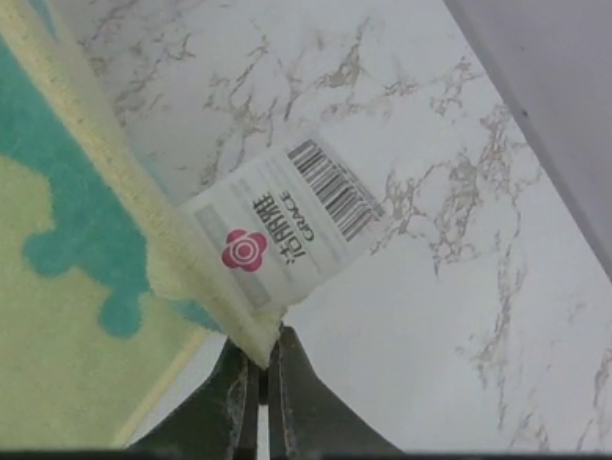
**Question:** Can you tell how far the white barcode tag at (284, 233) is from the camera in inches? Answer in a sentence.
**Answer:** From the look of it, the white barcode tag at (284, 233) is 5.1in from the camera.

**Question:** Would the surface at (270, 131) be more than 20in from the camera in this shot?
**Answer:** No.

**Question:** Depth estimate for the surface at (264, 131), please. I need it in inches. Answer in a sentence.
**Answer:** The distance from the camera to the surface at (264, 131) is 12.4in.

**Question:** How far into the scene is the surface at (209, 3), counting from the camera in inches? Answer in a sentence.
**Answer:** From the look of it, the surface at (209, 3) is 12.1in from the camera.

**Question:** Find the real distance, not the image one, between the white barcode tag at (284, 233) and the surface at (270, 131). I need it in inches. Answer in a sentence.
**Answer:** distance from the white barcode tag at (284, 233) to the surface at (270, 131) is roughly 7.6in

